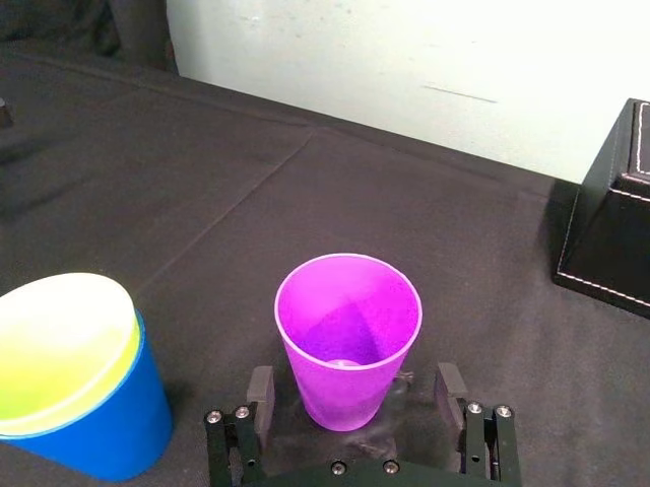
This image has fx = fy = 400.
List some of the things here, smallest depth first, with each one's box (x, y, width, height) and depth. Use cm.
- blue cup: [0, 312, 172, 169]; 16.6 cm
- yellow cup: [0, 273, 140, 164]; 17.0 cm
- purple plastic cup: [275, 254, 147, 177]; 22.3 cm
- black leather box: [554, 99, 96, 219]; 26.0 cm

